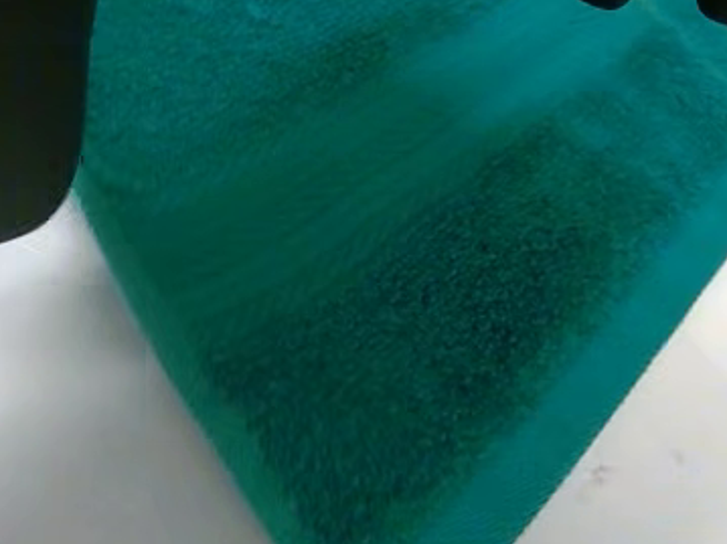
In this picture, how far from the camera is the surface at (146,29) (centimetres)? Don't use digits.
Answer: twenty centimetres
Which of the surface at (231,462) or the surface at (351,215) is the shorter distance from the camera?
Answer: the surface at (231,462)
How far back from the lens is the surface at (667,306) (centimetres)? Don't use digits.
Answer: twenty-two centimetres
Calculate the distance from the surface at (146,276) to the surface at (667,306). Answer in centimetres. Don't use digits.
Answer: fourteen centimetres
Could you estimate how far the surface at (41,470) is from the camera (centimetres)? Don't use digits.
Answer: sixteen centimetres
